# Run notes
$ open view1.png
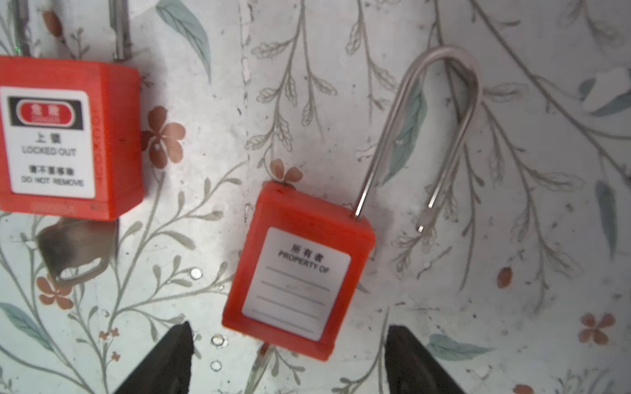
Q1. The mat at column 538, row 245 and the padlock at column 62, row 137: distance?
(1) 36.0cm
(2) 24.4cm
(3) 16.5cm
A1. 3

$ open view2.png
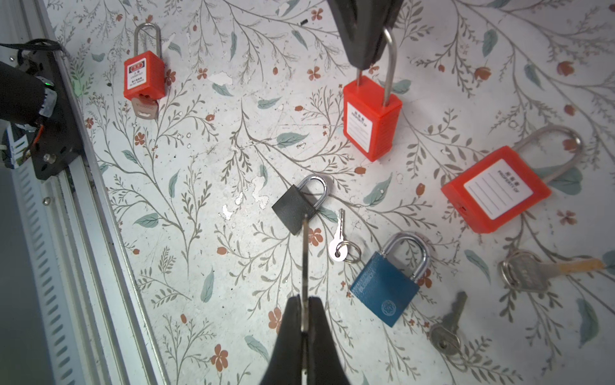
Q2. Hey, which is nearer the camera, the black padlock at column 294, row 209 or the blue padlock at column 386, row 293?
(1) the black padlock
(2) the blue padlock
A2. 2

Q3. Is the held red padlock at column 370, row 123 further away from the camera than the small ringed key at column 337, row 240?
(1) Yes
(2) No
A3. 2

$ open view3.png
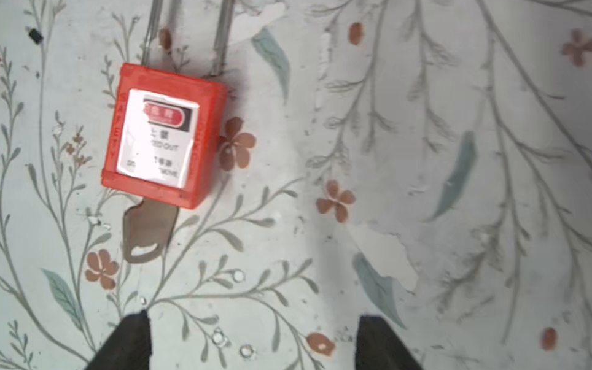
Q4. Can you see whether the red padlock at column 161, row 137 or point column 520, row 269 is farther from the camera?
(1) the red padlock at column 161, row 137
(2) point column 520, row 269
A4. 2

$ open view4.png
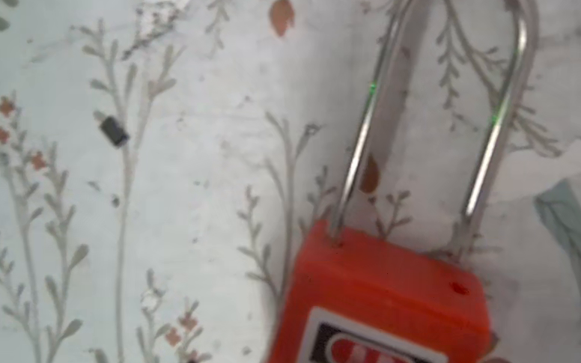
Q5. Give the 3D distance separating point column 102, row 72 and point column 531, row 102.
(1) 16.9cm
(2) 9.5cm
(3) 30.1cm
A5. 2

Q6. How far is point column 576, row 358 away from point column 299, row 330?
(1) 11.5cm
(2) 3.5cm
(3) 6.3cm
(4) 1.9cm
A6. 3

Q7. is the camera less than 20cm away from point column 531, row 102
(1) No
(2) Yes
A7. 2

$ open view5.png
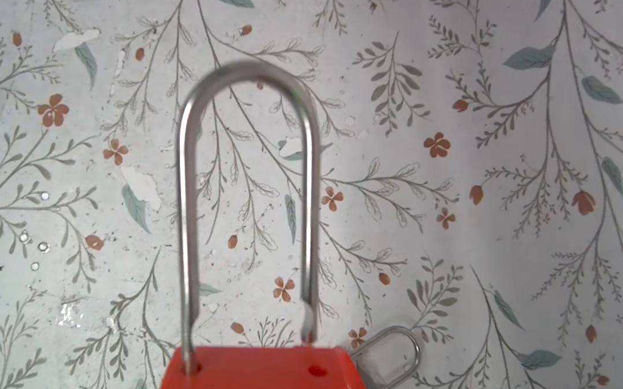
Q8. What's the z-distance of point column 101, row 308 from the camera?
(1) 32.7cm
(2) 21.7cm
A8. 2

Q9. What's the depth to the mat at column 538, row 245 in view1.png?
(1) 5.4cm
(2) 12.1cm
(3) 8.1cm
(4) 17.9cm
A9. 2

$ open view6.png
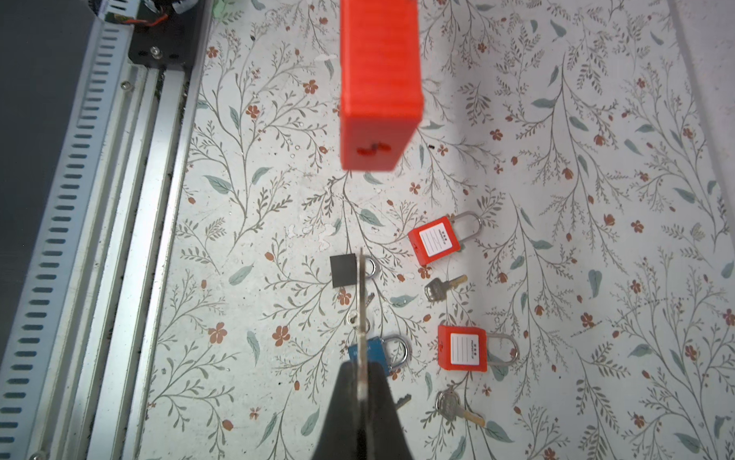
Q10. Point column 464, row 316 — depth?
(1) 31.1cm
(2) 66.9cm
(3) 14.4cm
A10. 1

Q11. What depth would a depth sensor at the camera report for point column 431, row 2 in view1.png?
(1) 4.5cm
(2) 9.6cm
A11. 2

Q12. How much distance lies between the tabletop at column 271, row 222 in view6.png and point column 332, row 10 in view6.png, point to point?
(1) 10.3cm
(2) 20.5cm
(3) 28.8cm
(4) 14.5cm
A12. 3

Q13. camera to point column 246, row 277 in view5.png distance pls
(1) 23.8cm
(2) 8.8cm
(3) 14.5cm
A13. 1

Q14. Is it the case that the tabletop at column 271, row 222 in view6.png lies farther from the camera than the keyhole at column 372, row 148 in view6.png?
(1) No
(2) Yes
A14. 2

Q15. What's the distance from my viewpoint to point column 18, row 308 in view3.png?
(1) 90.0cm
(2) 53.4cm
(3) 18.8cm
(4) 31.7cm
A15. 3

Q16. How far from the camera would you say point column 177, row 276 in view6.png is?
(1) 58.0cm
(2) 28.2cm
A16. 2

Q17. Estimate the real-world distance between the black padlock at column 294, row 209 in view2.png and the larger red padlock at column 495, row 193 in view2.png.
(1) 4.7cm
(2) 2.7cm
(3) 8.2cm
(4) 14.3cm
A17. 4

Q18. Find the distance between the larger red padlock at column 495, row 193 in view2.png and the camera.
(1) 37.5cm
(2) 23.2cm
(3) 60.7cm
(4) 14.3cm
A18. 4

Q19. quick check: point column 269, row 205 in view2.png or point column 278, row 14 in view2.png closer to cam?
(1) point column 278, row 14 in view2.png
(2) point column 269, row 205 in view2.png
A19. 2

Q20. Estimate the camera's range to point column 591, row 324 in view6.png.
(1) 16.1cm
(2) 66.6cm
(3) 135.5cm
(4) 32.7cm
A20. 4

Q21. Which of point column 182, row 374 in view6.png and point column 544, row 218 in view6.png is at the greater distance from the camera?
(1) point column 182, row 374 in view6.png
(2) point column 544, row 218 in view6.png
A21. 2

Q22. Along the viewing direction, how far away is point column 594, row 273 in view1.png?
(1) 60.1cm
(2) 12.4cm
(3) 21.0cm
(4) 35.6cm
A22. 2

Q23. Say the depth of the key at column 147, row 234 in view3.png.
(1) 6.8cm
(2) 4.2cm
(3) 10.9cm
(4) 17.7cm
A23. 4

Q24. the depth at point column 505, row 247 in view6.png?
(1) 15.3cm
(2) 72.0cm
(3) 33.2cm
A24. 3

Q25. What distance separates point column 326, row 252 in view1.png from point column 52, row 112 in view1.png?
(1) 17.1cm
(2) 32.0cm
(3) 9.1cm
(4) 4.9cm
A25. 3

